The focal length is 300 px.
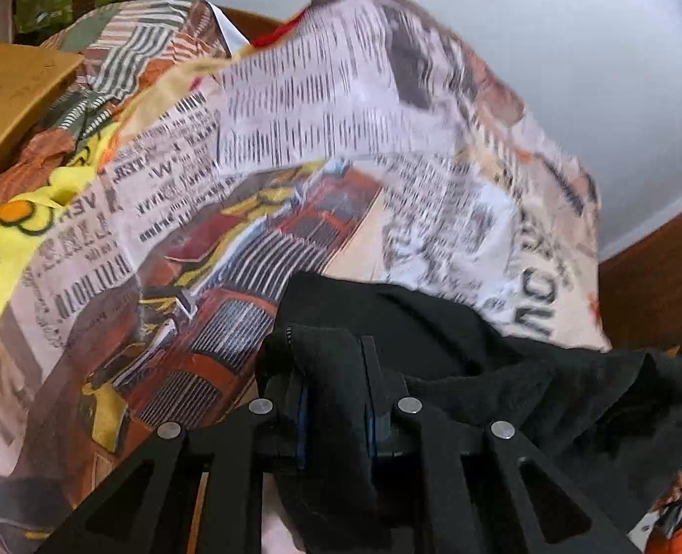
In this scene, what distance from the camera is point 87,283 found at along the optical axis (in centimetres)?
13.7

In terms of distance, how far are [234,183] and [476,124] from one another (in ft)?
1.050

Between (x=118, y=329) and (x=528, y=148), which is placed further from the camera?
(x=528, y=148)

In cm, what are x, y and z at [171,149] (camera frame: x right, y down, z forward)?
(-13.4, -10.1, 19.8)

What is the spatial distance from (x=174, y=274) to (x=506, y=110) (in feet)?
1.773

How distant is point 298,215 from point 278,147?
0.061 meters

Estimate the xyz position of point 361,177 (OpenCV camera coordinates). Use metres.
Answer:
(0.018, -0.084, 0.249)

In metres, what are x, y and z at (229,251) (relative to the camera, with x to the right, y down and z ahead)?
(-0.076, -0.017, 0.197)

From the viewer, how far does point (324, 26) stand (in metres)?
0.226

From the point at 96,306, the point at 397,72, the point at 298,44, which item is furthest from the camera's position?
the point at 397,72

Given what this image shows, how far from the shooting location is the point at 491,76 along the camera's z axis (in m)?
0.404

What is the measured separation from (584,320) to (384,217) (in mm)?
227

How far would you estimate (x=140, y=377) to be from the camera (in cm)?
15.4

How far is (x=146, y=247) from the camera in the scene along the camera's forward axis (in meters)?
0.174

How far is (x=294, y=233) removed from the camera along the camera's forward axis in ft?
0.732

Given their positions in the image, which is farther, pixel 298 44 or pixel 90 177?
pixel 298 44

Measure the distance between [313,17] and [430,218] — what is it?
10.19 inches

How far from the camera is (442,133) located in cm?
27.7

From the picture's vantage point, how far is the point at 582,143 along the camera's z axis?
3.293ft

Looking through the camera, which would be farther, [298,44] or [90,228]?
[298,44]

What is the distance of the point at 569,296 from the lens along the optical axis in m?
0.232

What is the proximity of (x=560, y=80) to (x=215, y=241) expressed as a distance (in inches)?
54.89

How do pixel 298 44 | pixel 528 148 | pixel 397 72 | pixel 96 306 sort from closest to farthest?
1. pixel 96 306
2. pixel 298 44
3. pixel 397 72
4. pixel 528 148
